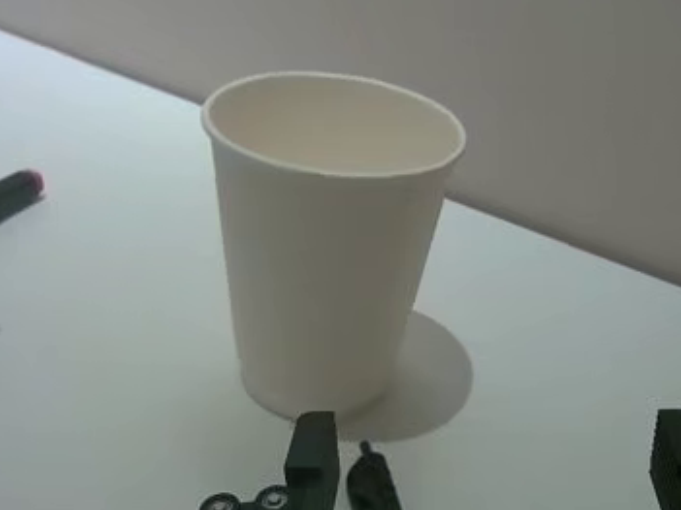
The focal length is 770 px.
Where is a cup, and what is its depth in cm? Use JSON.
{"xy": [330, 243], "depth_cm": 24.1}
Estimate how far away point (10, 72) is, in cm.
52.3
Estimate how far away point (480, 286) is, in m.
0.40
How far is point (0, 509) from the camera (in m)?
0.24
